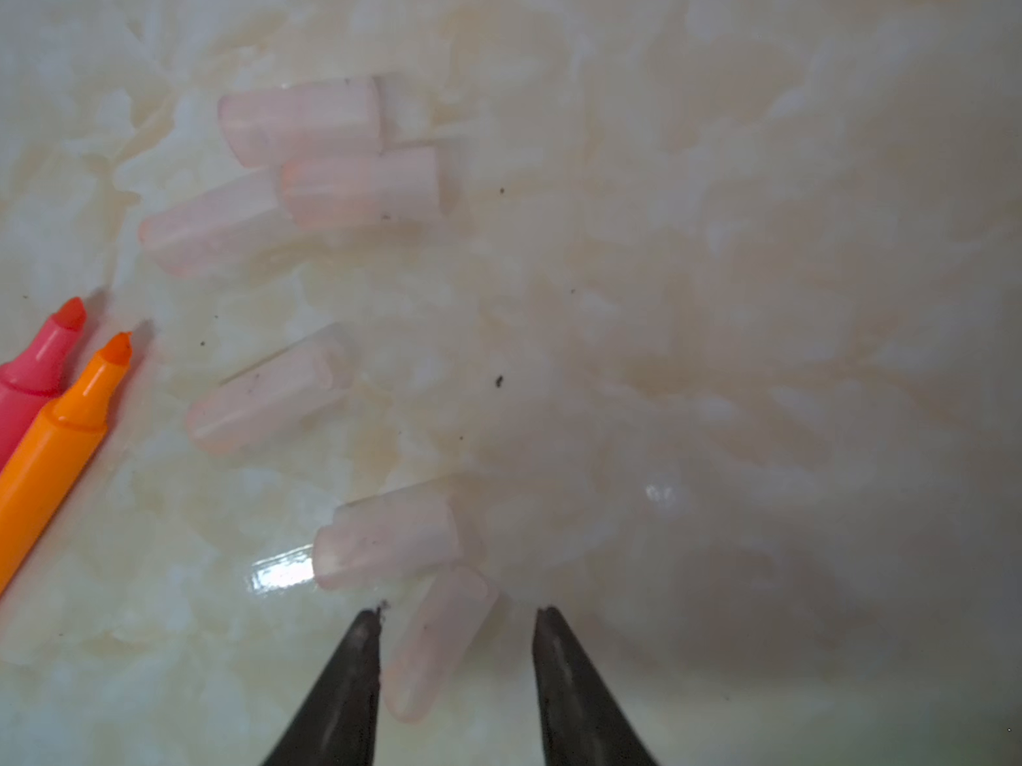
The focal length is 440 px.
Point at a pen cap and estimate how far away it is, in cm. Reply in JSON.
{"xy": [347, 191], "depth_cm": 10.3}
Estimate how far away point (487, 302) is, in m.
0.11
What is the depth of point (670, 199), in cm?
10.4
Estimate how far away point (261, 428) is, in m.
0.12
